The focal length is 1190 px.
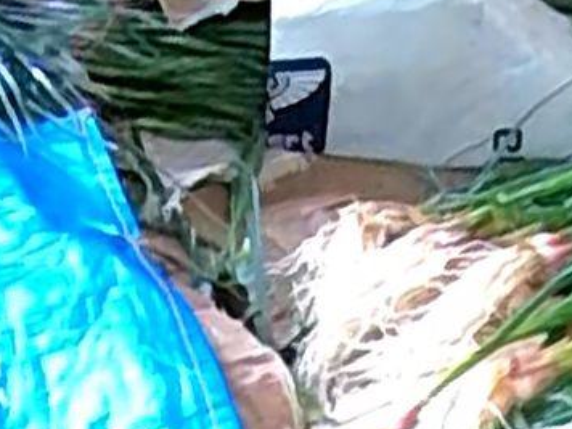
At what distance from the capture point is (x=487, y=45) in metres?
1.32

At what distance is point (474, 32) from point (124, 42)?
38.6 centimetres

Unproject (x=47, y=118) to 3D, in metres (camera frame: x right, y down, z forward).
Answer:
(-0.217, -0.088, 1.076)

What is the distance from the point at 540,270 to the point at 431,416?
205mm

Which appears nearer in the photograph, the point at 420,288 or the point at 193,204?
the point at 420,288

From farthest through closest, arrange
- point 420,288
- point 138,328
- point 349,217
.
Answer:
point 349,217
point 420,288
point 138,328

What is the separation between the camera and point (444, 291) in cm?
80.9

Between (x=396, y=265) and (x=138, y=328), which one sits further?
(x=396, y=265)

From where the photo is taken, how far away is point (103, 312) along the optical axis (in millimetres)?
746

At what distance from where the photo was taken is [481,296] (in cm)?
79.8

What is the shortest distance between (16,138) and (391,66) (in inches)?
18.21

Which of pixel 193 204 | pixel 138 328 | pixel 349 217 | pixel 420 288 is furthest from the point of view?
pixel 193 204

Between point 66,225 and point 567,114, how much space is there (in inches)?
28.16

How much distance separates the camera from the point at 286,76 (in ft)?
4.20

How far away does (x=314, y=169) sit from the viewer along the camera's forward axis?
1.34 m

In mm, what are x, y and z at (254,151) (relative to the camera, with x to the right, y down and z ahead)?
(-35, -70, 1328)

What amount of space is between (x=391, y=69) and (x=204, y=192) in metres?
0.25

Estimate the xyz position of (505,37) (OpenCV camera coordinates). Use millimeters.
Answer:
(243, -196, 1323)

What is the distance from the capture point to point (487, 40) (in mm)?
1321

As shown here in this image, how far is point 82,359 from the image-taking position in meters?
0.72

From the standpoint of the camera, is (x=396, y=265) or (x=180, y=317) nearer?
(x=180, y=317)

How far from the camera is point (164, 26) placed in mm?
1324

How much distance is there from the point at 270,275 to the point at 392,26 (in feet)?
1.49
